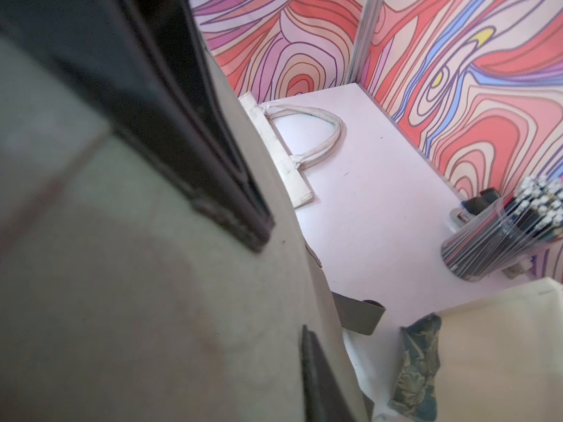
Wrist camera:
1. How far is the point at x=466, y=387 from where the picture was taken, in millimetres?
around 222 millimetres
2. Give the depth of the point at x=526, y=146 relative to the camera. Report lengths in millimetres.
around 414 millimetres
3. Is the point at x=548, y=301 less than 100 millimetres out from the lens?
no
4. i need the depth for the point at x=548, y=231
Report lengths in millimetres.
around 286 millimetres
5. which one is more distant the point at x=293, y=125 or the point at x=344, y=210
the point at x=293, y=125
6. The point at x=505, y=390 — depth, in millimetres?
around 186 millimetres
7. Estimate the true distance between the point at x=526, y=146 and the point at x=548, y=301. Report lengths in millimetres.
around 377 millimetres
